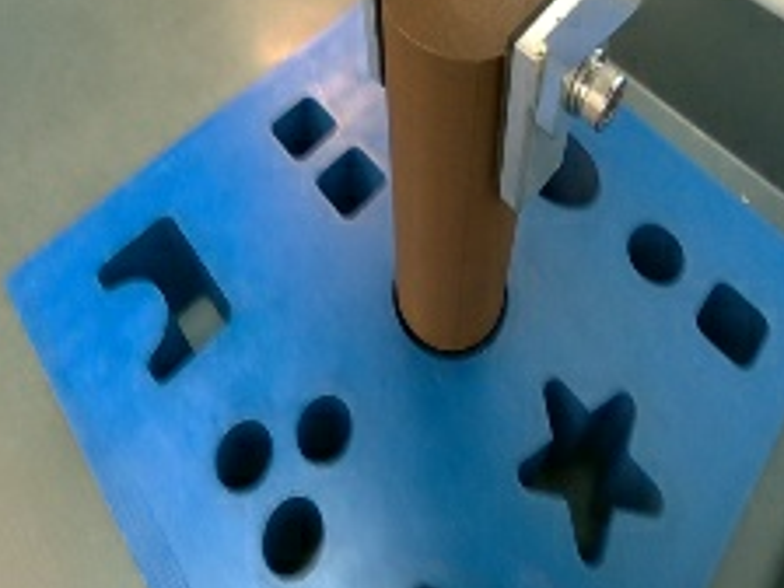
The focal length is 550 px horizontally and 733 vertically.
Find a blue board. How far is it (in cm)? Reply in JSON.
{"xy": [288, 477], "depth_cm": 17.3}
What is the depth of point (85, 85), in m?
0.320
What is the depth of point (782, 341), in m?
0.198
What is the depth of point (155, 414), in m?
0.181
